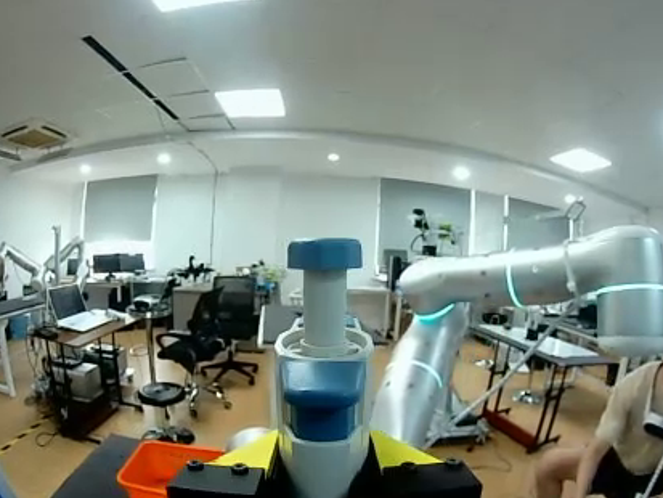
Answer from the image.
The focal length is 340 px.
The camera sees point <389, 71> at a depth of 2.34m.
A straight line from point <487, 278> to point <244, 267> would be 4.52m long.
The camera's distance to point <487, 278> comes out to 0.51m.
The distance from the camera to point <103, 148> is 3.49m.
The depth of point <241, 110> is 3.00m.
Point <496, 208> lies at a distance from point <389, 71> of about 4.20m.
Of point <273, 330> and point <244, 267>, nearest the camera position is point <273, 330>.
